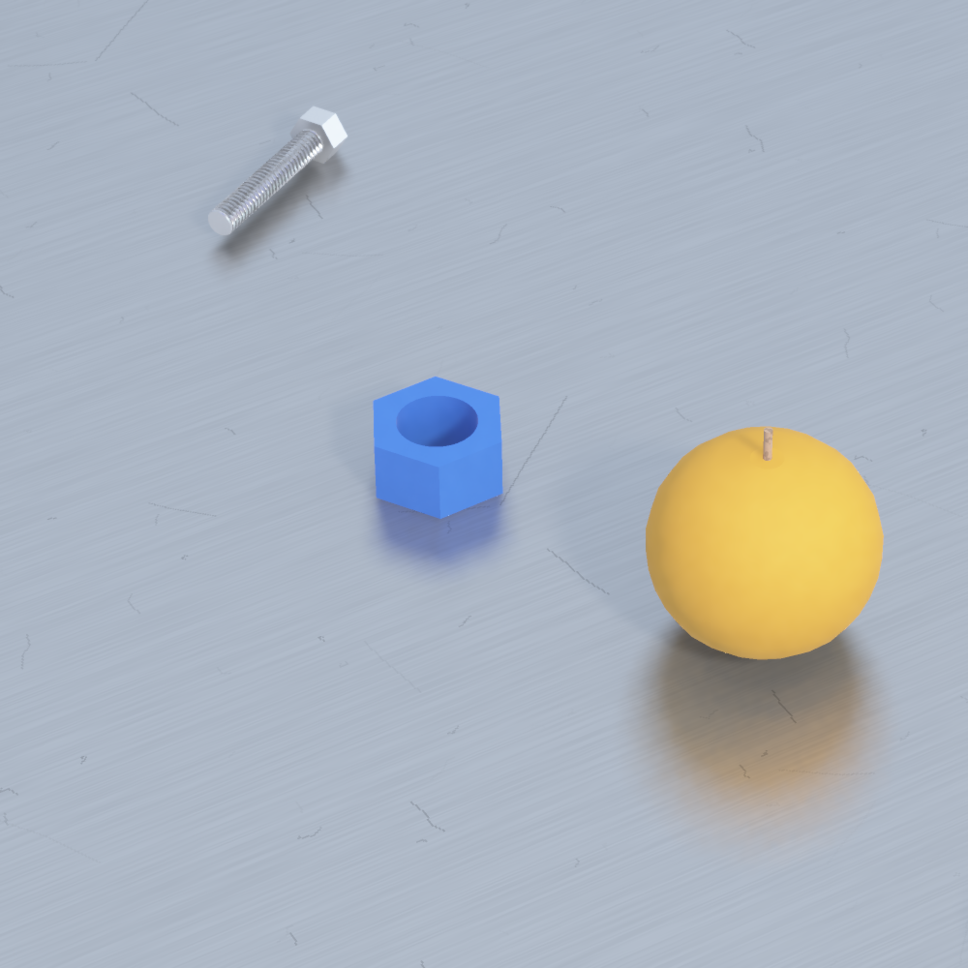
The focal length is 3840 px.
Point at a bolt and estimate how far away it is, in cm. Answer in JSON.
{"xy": [304, 147], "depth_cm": 129.3}
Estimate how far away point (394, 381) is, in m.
1.211
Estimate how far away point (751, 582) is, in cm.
106.7
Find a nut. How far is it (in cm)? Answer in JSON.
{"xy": [438, 447], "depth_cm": 115.2}
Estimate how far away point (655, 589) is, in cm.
109.9
